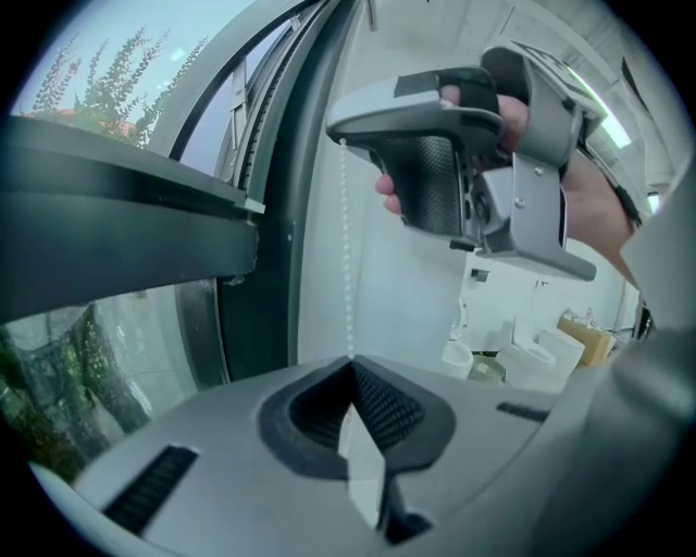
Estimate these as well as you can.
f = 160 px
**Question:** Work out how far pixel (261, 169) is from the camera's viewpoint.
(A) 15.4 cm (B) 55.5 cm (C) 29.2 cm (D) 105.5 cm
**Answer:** A

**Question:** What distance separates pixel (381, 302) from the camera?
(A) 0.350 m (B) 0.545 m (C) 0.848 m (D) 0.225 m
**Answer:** D

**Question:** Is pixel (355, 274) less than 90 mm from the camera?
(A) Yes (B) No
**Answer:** B

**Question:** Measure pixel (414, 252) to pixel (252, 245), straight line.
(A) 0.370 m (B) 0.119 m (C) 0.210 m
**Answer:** C

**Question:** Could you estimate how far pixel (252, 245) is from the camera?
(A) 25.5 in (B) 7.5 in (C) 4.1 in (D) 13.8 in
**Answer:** B

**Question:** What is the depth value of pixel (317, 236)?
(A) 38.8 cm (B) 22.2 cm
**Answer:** B

